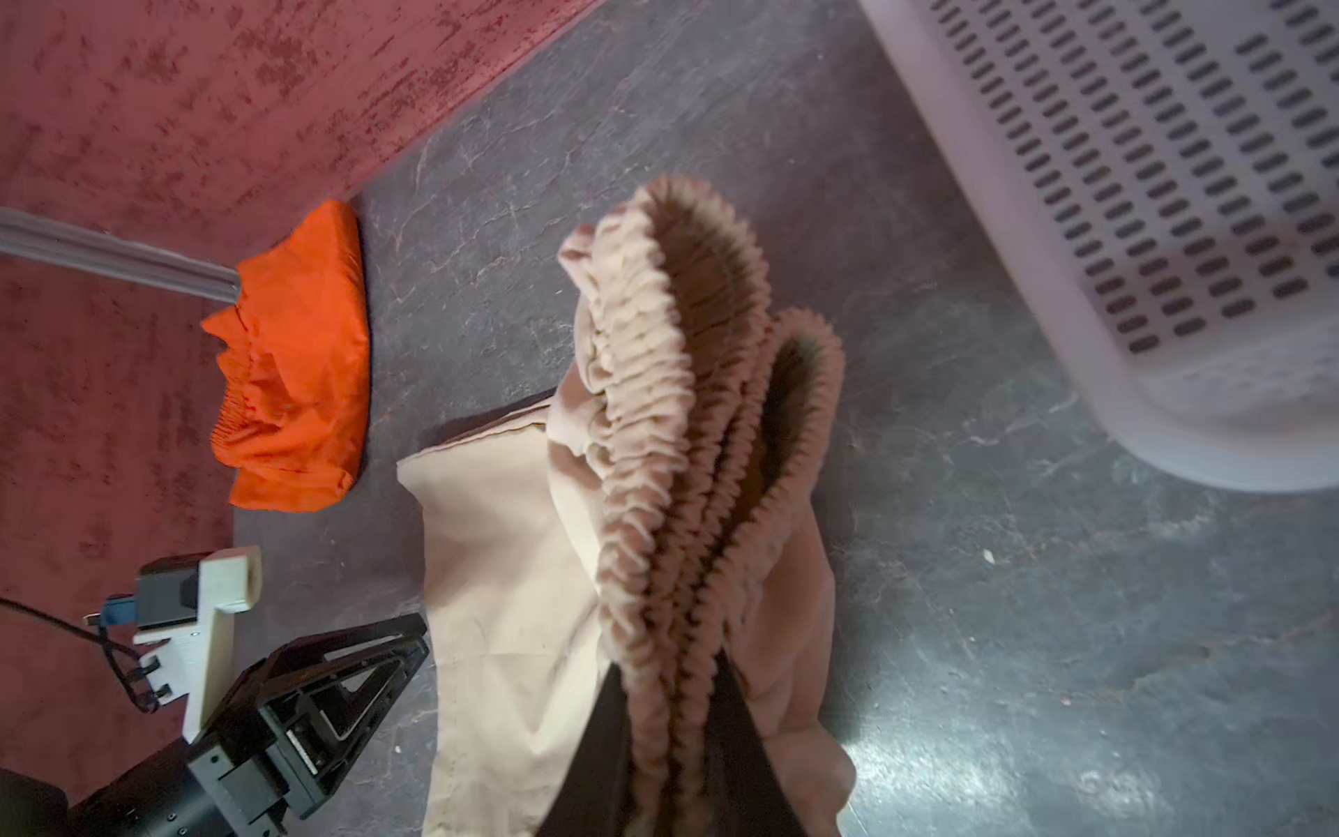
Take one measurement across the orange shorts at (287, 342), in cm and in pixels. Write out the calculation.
Actual span: about 29.4 cm
Edges: (280, 244), (300, 513)
Span in pixels = sqrt((300 - 280)^2 + (513 - 244)^2) = 270 px
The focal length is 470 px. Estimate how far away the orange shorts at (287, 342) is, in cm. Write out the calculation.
Distance from the camera = focal length * actual span / span in pixels = 470 * 29.4 / 270 = 51.2 cm
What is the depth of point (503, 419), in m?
0.405
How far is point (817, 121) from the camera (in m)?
0.297
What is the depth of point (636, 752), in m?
0.071
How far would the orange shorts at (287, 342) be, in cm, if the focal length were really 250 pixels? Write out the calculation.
Distance from the camera = focal length * actual span / span in pixels = 250 * 29.4 / 270 = 27.2 cm
